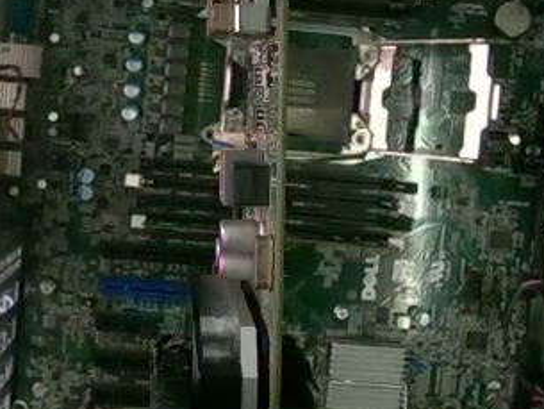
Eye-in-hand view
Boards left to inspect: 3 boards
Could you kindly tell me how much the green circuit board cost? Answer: I can't tell the board's cost from this photo.
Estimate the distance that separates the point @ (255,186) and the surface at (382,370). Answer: About 0.282 m
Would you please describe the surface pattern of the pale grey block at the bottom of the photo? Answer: Parallel ridges or fins
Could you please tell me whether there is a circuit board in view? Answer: Yes, there is.
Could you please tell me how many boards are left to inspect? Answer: 3 boards
